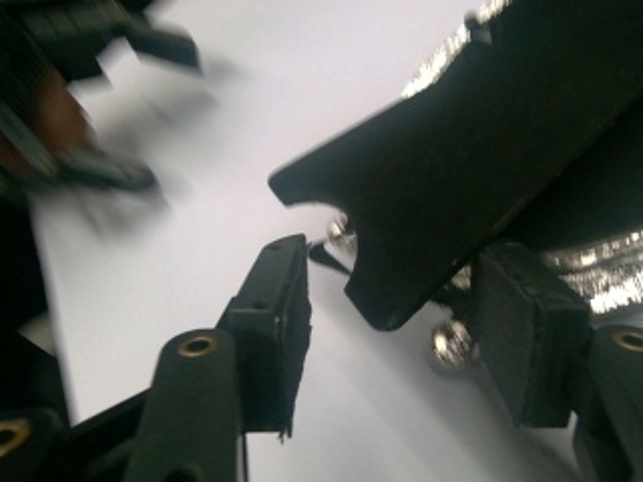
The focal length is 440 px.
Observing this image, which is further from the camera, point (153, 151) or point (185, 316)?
point (153, 151)

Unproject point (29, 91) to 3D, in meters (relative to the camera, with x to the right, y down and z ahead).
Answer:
(-0.145, -0.075, 0.227)

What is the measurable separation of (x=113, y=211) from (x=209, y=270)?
9.9 cm

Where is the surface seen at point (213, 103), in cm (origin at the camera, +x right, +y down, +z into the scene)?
(-6.1, -7.9, 25.4)

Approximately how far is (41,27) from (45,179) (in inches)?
3.41

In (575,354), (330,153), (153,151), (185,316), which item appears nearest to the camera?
(575,354)

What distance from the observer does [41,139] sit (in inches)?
8.39

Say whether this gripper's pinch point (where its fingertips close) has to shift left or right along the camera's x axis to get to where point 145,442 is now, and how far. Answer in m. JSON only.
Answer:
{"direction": "left", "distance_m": 0.037}

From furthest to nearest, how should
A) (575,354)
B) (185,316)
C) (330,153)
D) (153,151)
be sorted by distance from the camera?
(153,151) > (185,316) > (330,153) > (575,354)

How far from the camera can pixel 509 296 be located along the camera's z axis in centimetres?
7.3

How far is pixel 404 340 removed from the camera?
0.123 meters

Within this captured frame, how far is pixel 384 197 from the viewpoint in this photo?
0.343 feet

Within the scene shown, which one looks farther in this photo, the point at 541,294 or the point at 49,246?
the point at 49,246

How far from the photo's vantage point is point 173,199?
22.4 centimetres

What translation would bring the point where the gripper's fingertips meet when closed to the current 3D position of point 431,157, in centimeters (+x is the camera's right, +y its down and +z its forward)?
(1.0, -2.7, -0.4)

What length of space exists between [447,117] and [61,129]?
0.715 feet

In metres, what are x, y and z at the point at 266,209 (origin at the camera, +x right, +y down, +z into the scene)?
(-0.022, -0.013, 0.183)

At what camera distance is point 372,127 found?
12.2 cm

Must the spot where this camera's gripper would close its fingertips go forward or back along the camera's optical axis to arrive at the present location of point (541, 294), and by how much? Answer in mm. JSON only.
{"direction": "back", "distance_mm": 44}

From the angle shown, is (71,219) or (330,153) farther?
(71,219)

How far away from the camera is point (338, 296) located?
142 mm

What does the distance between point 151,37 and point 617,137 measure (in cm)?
24.0

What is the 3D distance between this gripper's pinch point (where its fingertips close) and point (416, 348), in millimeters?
27

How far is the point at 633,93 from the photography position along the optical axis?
3.51 inches

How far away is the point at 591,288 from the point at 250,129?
17.3 centimetres

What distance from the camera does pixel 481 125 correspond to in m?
0.108

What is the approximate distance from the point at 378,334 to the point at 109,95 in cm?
31.2
